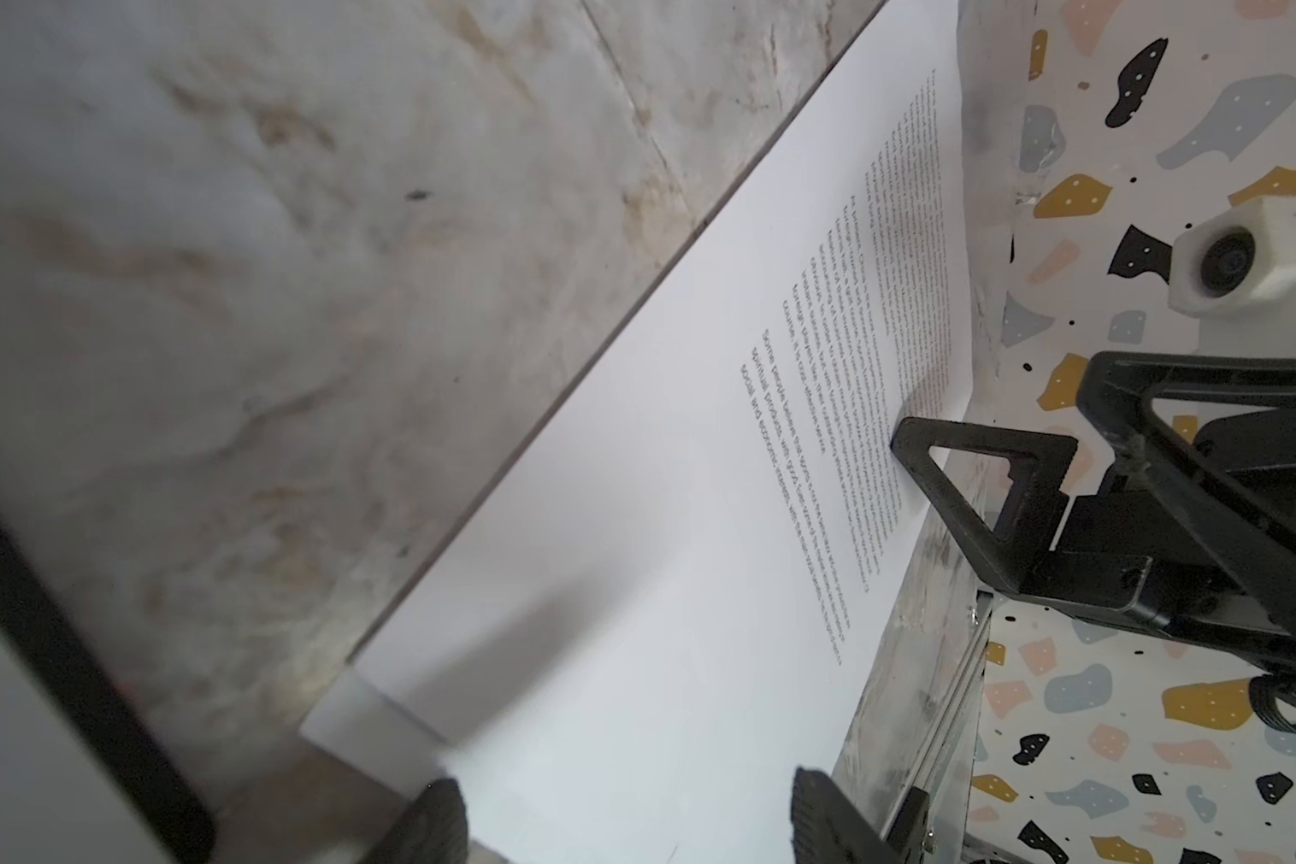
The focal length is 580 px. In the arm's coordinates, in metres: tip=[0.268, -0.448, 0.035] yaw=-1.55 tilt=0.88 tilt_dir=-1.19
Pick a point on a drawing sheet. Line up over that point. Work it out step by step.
Drawing sheet: pixel (622, 658)
Where the gripper would land: (529, 756)
Gap right in the picture ≈ 0.026 m
Gap up in the picture ≈ 0.008 m
Picture right, in the arm's axes = (cos(yaw), sin(yaw)) = (cos(-1.55), sin(-1.55)) = (0.021, -1.000)
Picture up, in the arm's axes = (-sin(yaw), cos(yaw)) = (1.000, 0.021)
Move = gap right × picture right + gap up × picture up = 0.026 × (0.021, -1.000) + 0.008 × (1.000, 0.021) = (0.009, -0.026) m
Goal = tip + move = (0.268, -0.448) + (0.009, -0.026) = (0.277, -0.474) m
Length of the move = √(0.009² + (-0.026)²) = 0.028 m
Already lined up (within 0.02 m)? 0.028 ≥ 0.02, so no
